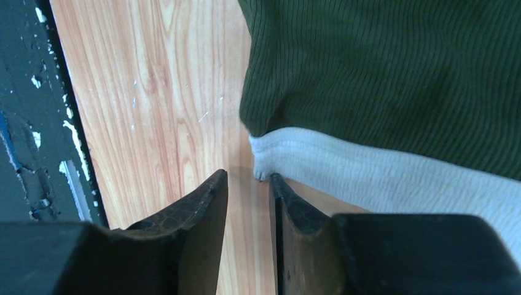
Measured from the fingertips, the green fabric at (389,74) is nine centimetres away.
